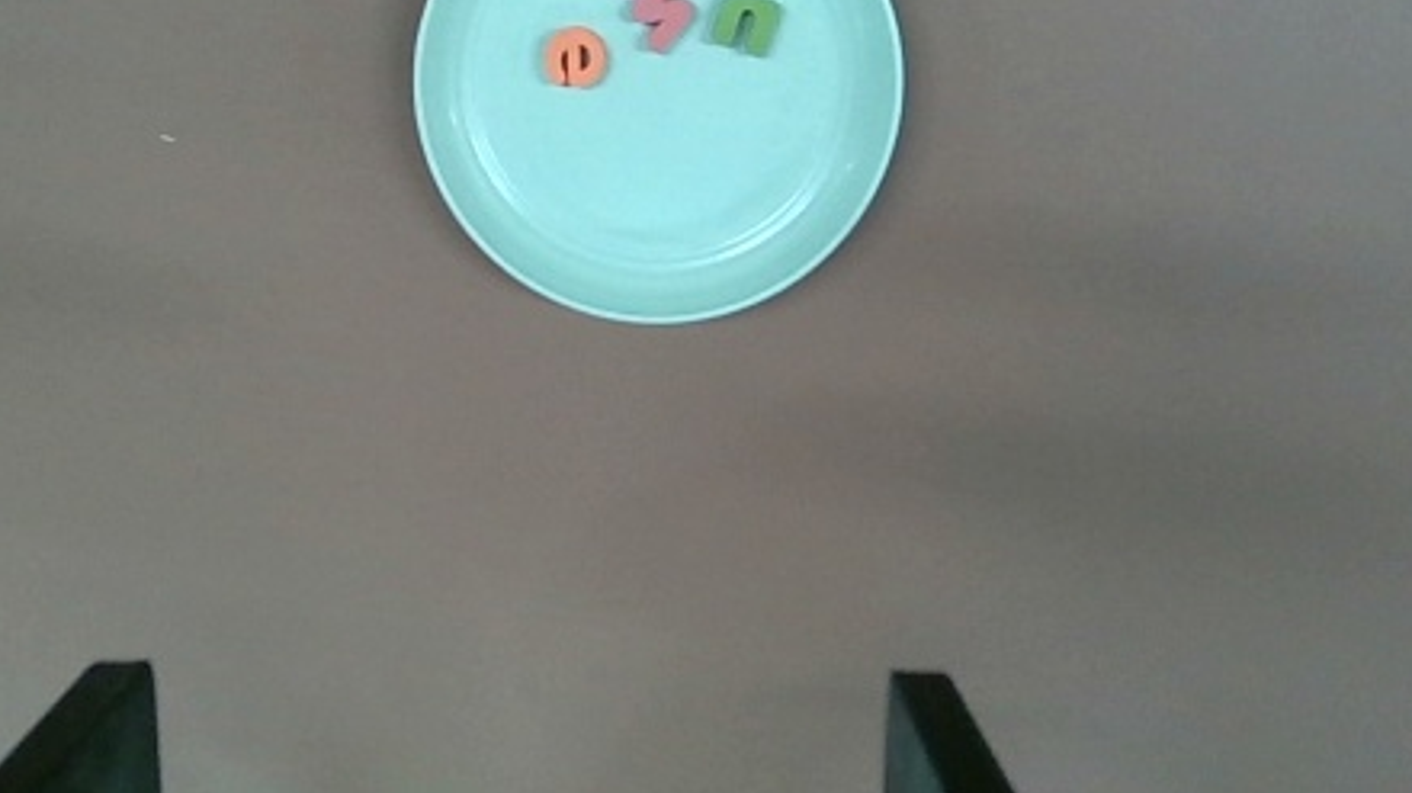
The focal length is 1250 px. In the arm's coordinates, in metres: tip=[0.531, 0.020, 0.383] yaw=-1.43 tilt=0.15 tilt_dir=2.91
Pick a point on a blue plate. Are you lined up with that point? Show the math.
Blue plate: at (675, 191)
Going straight down, the gripper lands at: (629, 156)
Gap right in the image ~ 0.020 m
Gap up in the image ~ -0.016 m
Image right, in the arm's axes = (cos(yaw), sin(yaw)) = (cos(-1.43), sin(-1.43)) = (0.140, -0.990)
Image up, in the arm's axes = (-sin(yaw), cos(yaw)) = (0.990, 0.140)
Move = gap right * image right + gap up * image up = 0.020 * (0.140, -0.990) + (-0.016) * (0.990, 0.140) = (-0.013, -0.022) m
Target = tip + move = (0.531, 0.020) + (-0.013, -0.022) = (0.518, -0.002) m
Length of the move = sqrt((-0.013)**2 + (-0.022)**2) = 0.026 m
Lined up (within 0.02 m)? 0.026 >= 0.02, so no
